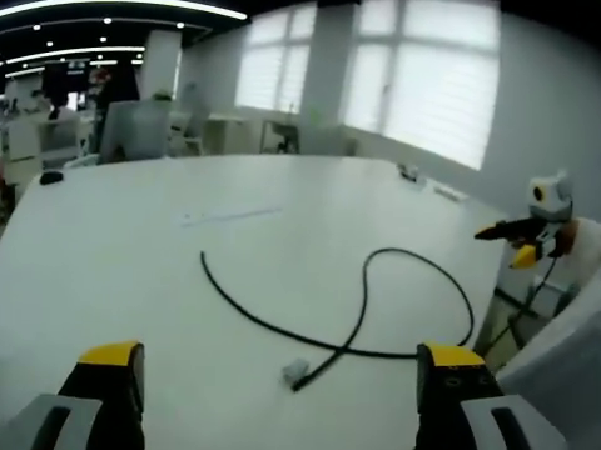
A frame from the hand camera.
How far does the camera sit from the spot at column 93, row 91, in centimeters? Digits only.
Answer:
414.1
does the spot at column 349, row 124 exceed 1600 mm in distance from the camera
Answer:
yes
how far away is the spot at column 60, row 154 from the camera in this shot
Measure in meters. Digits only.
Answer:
1.464
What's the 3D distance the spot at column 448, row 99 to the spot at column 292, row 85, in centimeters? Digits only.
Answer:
214.8
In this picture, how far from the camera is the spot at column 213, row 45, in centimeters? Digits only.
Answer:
457.9
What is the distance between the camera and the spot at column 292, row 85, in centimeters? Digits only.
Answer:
334.0
